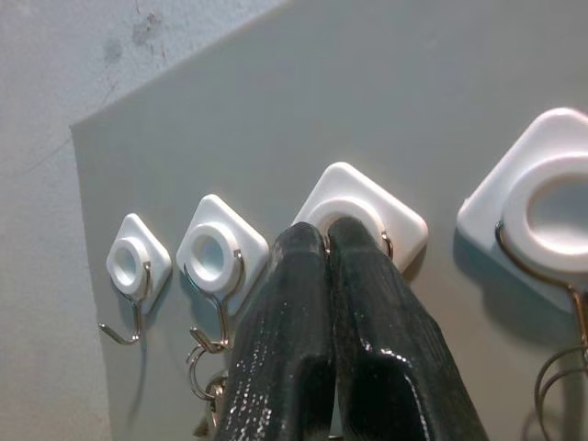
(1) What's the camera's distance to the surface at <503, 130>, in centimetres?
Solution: Roughly 9.1 cm.
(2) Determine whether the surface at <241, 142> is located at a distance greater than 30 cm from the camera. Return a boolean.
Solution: false
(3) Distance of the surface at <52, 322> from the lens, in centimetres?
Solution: 24.5 cm, roughly.
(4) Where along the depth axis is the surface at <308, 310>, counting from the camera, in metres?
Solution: Roughly 0.061 m.
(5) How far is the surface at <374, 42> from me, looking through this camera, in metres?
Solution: Looks like 0.111 m.
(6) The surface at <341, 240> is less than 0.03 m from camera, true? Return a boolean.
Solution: false
